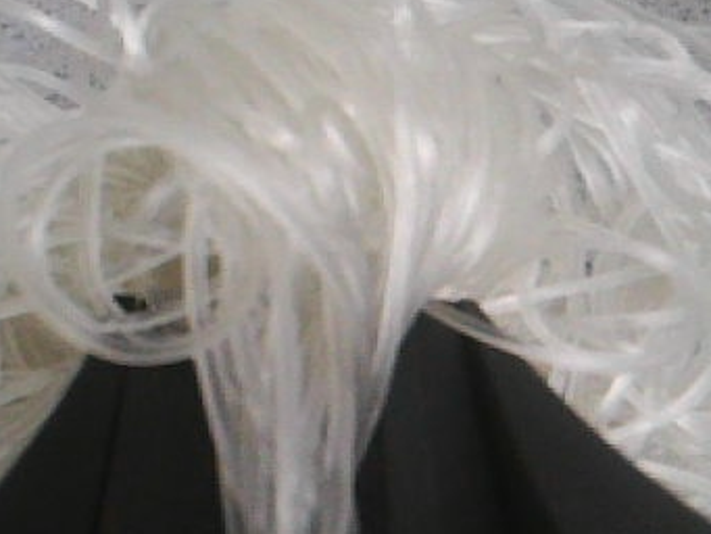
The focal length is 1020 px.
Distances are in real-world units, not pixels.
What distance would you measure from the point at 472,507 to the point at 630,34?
8.7cm

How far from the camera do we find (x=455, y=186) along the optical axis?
0.115m

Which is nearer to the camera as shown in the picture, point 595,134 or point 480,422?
point 480,422

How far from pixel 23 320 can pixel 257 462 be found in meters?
0.038

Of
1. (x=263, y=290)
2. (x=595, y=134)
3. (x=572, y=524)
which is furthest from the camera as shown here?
(x=595, y=134)

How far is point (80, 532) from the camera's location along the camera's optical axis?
7.7 cm

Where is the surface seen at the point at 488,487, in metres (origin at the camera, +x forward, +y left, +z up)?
(0.089, -0.011, -0.018)

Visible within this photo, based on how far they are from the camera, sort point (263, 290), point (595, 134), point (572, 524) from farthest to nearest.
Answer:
point (595, 134) → point (263, 290) → point (572, 524)

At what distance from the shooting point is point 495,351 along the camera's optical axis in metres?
0.105

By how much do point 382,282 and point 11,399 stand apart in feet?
0.159

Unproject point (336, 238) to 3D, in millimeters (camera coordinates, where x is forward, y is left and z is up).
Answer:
(105, 2, 3)

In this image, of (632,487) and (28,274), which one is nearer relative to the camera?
(632,487)

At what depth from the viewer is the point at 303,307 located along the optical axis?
0.103 m

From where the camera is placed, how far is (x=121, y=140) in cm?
11.3

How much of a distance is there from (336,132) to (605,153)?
0.144 ft

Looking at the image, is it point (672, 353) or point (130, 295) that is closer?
point (130, 295)

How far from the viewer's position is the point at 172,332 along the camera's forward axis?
4.19 inches

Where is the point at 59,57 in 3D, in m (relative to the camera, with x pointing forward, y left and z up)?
(0.237, 0.071, 0.050)

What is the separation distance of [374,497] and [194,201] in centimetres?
3.6

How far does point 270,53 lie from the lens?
0.117 m

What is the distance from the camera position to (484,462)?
0.302 feet

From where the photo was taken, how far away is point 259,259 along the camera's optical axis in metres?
0.104

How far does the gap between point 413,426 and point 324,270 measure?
0.73 inches
